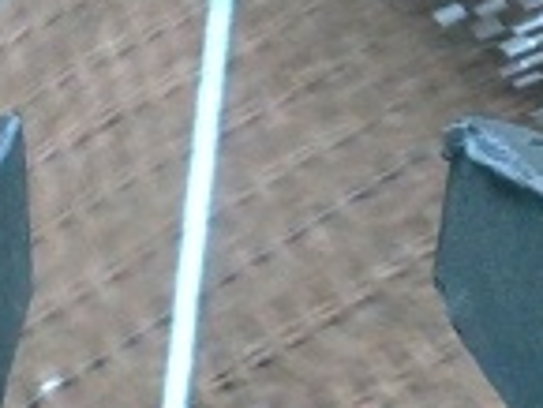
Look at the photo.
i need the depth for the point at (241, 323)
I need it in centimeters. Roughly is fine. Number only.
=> 24
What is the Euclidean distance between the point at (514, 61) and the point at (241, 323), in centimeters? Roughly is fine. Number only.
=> 12
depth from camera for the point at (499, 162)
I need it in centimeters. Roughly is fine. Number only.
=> 11
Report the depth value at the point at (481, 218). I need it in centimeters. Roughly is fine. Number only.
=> 11
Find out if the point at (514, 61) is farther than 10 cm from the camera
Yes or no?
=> Yes.
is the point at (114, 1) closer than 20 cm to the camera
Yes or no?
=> No.
